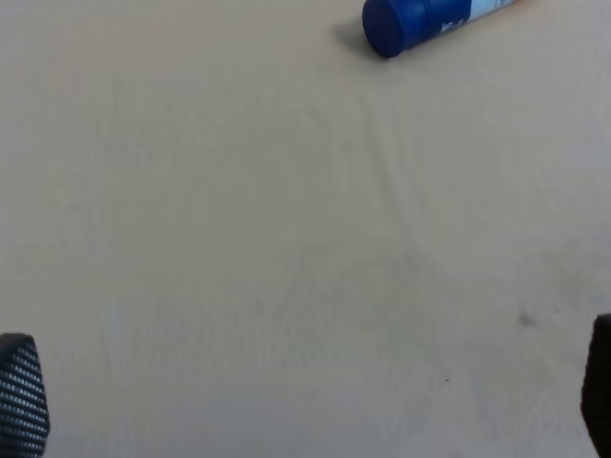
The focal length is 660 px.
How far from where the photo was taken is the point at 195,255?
1.371 ft

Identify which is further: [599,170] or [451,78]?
[451,78]

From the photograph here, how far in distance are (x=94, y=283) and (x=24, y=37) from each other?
0.234 metres

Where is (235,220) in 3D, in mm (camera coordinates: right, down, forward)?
(-46, -6, 434)

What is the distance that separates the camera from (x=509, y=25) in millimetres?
552

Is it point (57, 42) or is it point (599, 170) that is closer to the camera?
point (599, 170)

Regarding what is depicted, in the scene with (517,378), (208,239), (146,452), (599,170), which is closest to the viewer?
(146,452)

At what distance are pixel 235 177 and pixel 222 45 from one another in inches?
5.23

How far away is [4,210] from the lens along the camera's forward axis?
430 mm

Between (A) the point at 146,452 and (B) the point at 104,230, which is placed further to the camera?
(B) the point at 104,230

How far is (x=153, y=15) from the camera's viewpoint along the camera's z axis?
0.539m

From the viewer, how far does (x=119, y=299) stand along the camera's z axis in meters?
0.399

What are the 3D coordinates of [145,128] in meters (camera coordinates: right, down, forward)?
(-0.114, -0.072, 0.472)

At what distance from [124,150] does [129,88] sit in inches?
2.36

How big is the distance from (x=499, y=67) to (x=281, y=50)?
171 millimetres

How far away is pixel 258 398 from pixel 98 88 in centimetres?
26.5

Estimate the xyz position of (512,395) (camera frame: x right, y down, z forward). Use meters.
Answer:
(0.116, 0.093, 0.378)

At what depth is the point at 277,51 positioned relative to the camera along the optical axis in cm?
52.3

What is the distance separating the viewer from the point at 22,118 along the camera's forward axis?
0.473m

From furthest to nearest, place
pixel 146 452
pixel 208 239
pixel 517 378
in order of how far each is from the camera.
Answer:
1. pixel 208 239
2. pixel 517 378
3. pixel 146 452

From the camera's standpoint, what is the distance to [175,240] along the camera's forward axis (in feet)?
1.387

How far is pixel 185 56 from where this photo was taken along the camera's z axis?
0.515 meters

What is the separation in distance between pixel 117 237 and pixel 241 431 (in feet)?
0.485
